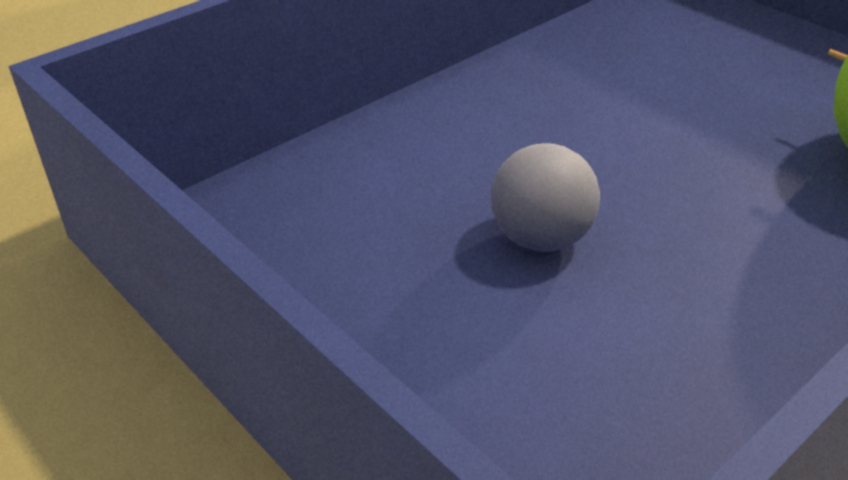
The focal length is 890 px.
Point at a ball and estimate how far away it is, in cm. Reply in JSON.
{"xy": [545, 197], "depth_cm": 30.7}
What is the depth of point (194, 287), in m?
0.250
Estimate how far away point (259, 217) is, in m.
0.350
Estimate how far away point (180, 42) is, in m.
0.330
